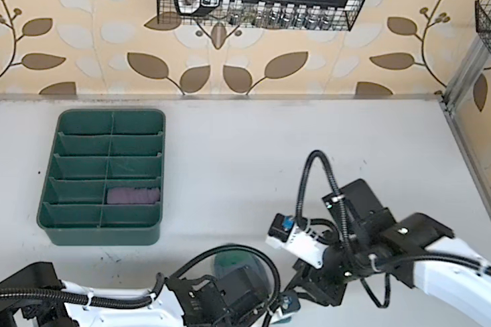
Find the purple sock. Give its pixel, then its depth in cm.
(118, 195), 98.2 cm
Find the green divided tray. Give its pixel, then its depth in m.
(105, 149), 1.048 m
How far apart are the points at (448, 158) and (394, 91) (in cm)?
22.3
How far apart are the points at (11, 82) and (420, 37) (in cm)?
98.3
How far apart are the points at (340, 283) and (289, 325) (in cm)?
18.4
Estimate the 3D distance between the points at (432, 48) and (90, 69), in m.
0.809
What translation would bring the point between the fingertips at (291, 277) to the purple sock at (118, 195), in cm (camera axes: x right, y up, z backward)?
-31.0, 12.1, -16.1
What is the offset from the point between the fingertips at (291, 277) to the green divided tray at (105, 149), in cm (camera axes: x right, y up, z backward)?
-34.8, 21.3, -22.6
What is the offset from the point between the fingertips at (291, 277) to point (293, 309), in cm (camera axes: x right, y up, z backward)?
-1.5, -2.9, 7.8
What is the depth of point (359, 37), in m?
1.129
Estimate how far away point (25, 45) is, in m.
1.141
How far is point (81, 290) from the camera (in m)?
0.508
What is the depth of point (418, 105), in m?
1.216
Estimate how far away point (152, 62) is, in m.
1.178
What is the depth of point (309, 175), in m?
0.710
